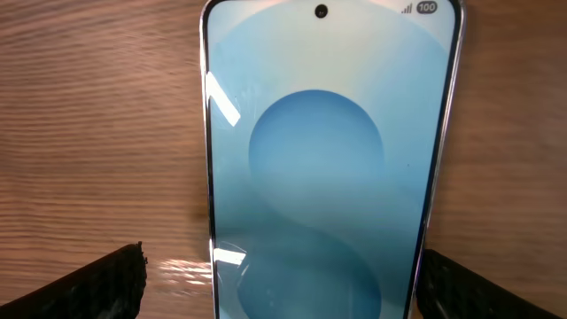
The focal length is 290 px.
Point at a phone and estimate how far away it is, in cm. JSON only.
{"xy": [330, 72], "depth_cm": 8.6}
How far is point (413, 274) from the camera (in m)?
0.100
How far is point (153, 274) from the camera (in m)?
0.123
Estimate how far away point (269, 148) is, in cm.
9.5
